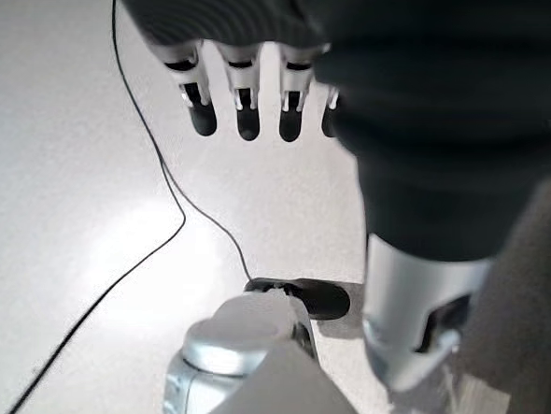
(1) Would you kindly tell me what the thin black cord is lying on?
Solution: The thin black cord is lying on a pale, smooth surface that looks like a floor.
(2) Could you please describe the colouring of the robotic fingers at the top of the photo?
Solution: They are silvery grey with black joints and black fingertips.
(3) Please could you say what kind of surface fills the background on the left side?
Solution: A pale, light-grey floor
(4) Looking at this photo, is the spot at pixel (163, 293) or the spot at pixel (102, 20) farther from where the picture was taken?
Solution: the spot at pixel (102, 20)
